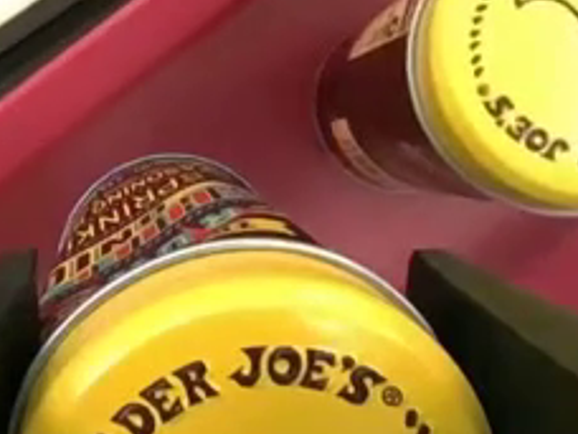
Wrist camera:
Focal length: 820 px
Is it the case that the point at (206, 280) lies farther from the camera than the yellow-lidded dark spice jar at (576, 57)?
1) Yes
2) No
2)
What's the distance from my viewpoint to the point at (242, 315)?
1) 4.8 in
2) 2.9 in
2)
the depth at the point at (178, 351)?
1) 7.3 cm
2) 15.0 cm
1)
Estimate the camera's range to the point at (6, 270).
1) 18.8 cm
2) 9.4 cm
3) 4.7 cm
2)
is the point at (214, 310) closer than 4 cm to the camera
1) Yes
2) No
2)
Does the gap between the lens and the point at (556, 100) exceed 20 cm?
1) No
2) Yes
1)
